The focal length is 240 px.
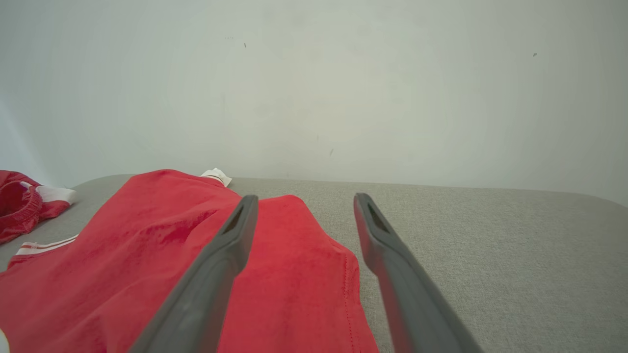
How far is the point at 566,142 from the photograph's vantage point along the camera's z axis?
0.464m

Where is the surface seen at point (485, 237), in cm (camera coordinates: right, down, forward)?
(19.7, 4.8, 27.2)

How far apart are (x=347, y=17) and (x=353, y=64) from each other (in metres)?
0.084

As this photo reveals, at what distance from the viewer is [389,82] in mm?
490

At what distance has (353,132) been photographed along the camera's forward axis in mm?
552

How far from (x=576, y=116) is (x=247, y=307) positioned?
664mm

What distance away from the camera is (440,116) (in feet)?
1.633

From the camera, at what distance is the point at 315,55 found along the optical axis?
0.497m

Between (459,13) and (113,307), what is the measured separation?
64.5 cm

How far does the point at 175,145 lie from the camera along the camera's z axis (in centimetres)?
67.5

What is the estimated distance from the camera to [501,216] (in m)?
0.310

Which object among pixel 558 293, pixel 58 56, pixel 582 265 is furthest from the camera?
pixel 58 56

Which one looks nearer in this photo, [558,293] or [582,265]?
[558,293]

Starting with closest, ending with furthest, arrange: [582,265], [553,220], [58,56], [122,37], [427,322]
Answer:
[427,322] < [582,265] < [553,220] < [122,37] < [58,56]

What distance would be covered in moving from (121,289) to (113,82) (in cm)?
67.5

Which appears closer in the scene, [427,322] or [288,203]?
[427,322]

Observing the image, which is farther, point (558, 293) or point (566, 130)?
point (566, 130)

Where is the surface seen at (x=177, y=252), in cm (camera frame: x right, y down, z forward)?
(-14.7, 6.1, 25.2)

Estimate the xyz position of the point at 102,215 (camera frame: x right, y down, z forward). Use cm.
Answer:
(-28.7, 2.8, 31.3)

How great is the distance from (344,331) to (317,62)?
50.3 centimetres

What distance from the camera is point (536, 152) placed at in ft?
1.594

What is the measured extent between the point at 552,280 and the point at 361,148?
16.32 inches

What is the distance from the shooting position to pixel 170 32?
53.8 centimetres
